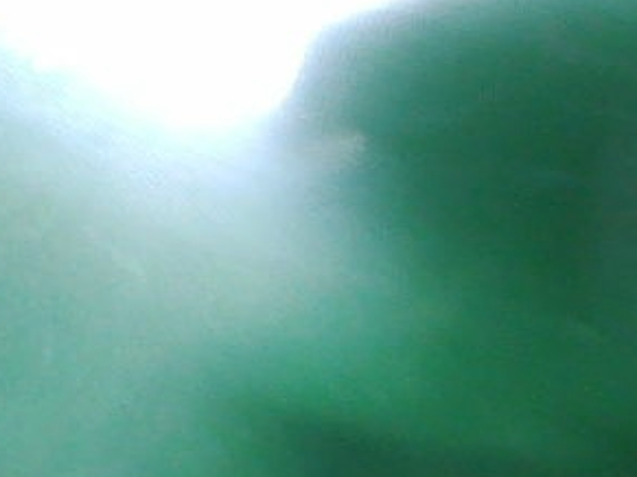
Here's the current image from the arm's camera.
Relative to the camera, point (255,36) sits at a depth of 15.6cm.
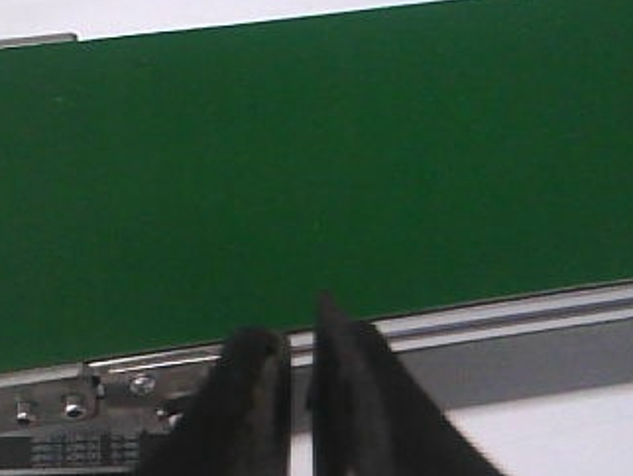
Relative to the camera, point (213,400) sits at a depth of 9.9cm.
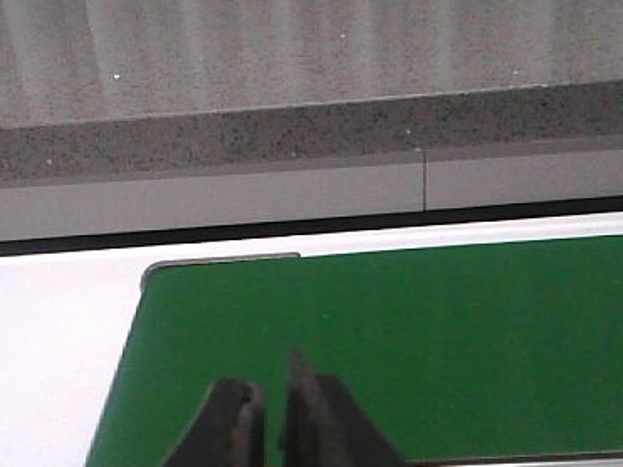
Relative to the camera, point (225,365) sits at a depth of 33.2cm.
